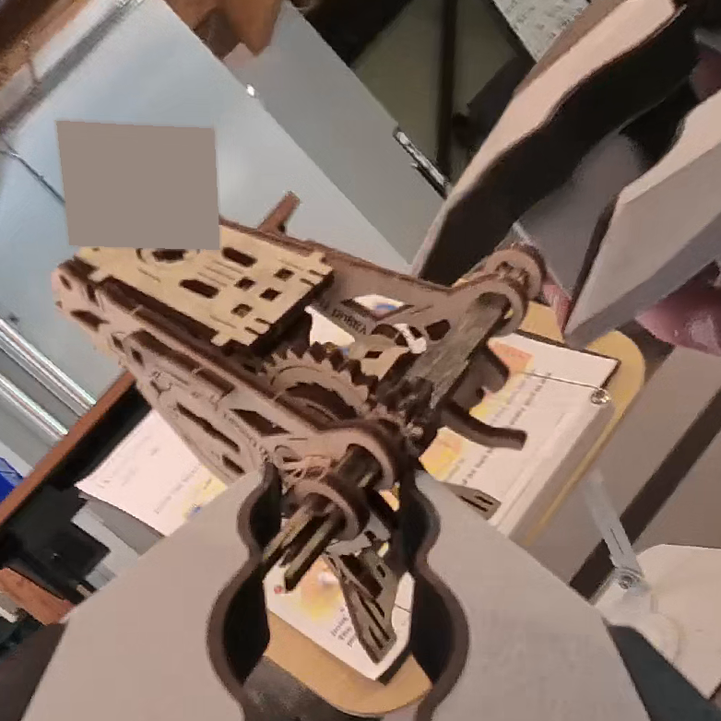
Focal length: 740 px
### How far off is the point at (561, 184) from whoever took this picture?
20.2 centimeters

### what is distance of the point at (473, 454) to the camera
52.5 centimeters

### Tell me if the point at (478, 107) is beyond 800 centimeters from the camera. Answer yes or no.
no

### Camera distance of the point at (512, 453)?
51.5 centimeters

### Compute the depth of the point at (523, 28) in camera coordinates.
189.1 centimeters

